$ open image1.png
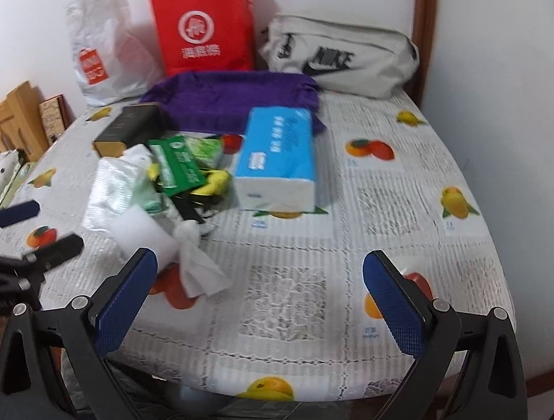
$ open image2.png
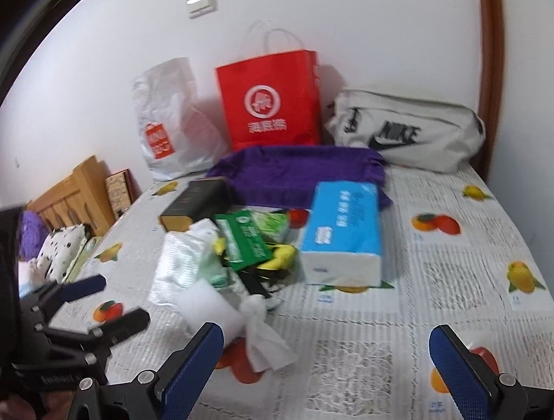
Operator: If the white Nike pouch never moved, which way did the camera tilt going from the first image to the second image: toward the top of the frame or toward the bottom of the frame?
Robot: Toward the top of the frame.
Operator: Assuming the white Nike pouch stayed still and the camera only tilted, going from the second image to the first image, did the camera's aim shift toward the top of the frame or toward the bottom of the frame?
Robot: Toward the bottom of the frame.
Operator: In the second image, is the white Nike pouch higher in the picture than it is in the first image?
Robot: No.
